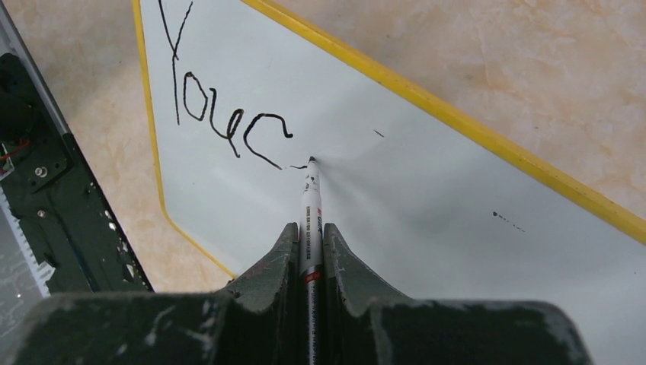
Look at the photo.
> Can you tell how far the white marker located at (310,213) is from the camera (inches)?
Somewhere near 5.5 inches.
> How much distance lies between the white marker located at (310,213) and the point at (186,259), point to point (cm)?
30.5 centimeters or so.
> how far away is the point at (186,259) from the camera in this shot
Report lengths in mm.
It's about 390 millimeters away.
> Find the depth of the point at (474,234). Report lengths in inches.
6.3 inches from the camera.
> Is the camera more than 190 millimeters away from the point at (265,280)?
No.
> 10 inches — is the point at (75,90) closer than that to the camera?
No.
